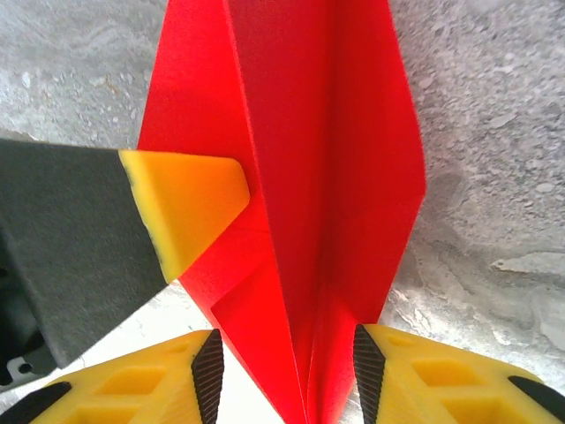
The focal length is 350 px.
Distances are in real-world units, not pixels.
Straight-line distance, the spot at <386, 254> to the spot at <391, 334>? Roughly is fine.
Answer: 3 cm
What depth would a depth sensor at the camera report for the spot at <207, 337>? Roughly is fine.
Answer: 8 cm
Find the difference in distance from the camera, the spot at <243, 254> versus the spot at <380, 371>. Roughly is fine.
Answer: 5 cm
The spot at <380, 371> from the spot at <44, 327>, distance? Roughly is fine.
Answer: 8 cm
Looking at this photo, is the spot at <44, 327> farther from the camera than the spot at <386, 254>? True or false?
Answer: false
